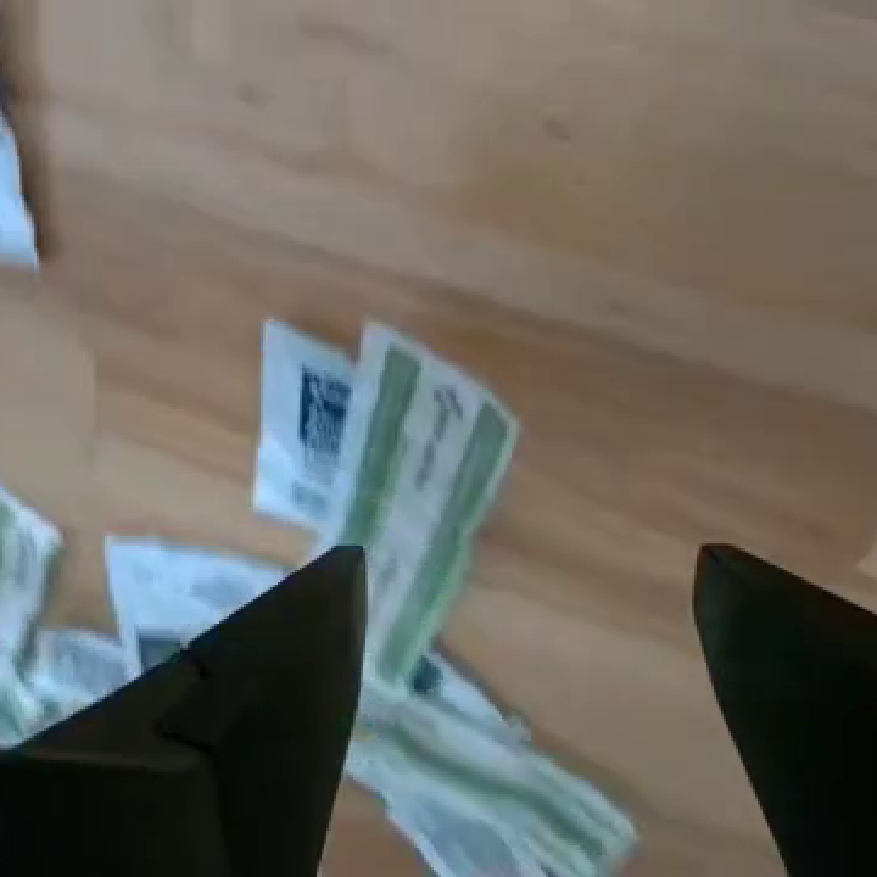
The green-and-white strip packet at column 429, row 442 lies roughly 6.5cm from the fingertips.
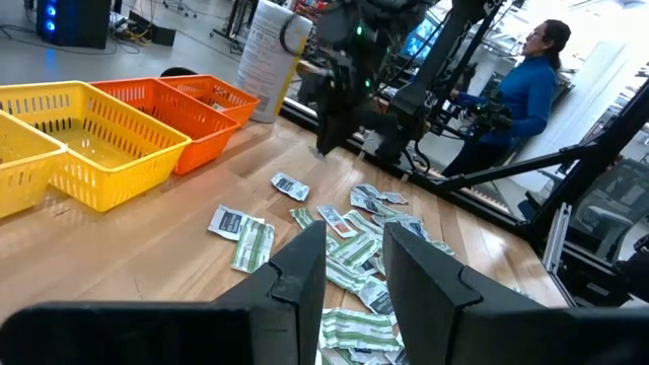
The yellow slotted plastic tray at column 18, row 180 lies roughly 26.9cm from the fingertips.
